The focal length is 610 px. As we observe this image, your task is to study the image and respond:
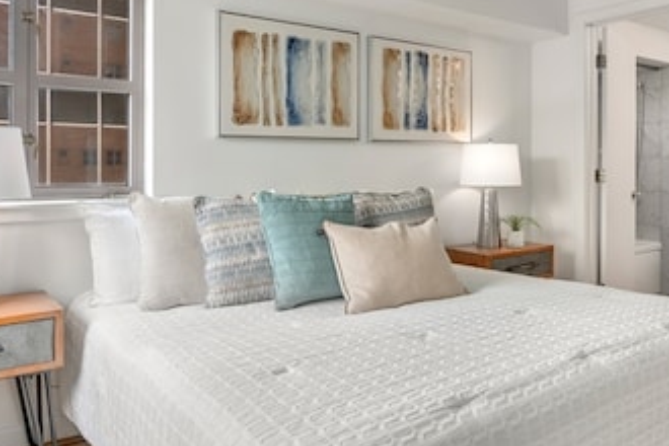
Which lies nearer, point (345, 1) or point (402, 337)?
point (402, 337)

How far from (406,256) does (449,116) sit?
5.81 feet

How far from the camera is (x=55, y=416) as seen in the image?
281 cm

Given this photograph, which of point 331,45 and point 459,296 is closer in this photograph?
point 459,296

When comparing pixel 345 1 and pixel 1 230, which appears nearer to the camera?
pixel 1 230

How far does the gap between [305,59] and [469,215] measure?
1.60 metres

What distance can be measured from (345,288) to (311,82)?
4.61 feet

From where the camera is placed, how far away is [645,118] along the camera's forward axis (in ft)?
17.8

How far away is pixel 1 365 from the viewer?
2244mm

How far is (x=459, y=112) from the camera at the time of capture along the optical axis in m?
3.95

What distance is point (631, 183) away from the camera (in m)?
4.50

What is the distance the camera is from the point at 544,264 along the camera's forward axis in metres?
3.93

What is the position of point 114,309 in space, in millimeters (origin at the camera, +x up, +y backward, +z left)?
(-311, -2434, 804)

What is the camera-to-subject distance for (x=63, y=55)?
2808 millimetres

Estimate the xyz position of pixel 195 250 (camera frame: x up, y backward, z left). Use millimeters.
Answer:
(-99, -2511, 533)

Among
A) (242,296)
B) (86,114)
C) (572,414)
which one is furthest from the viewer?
(86,114)

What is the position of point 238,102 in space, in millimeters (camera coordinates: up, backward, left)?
(607, -3083, 466)

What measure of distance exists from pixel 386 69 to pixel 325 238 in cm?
151

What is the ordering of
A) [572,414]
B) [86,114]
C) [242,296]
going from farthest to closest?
[86,114]
[242,296]
[572,414]

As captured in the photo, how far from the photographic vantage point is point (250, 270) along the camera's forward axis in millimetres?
2463

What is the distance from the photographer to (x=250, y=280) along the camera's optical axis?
2.45m

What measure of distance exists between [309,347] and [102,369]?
28.7 inches

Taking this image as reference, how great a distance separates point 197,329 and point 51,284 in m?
1.01
